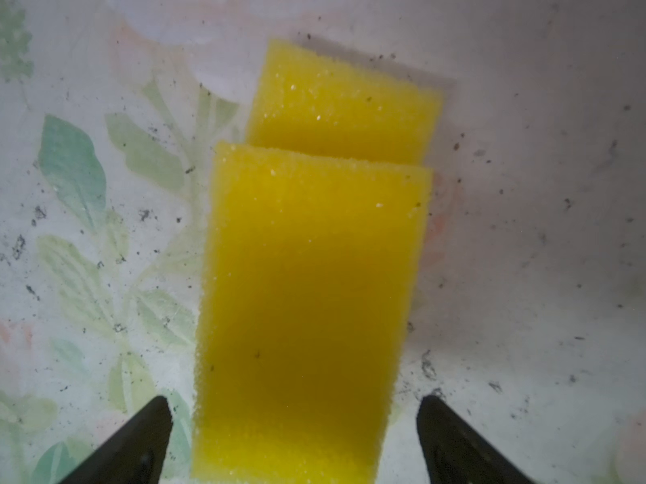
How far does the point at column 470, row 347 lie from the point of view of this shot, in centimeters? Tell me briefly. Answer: Estimated at 13.8 cm.
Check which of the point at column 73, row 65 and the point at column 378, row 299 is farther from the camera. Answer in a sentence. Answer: It would be the point at column 73, row 65.
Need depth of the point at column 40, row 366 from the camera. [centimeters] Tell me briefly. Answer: Depth: 13.1 cm.
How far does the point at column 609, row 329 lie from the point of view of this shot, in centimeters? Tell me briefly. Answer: About 14.0 cm.
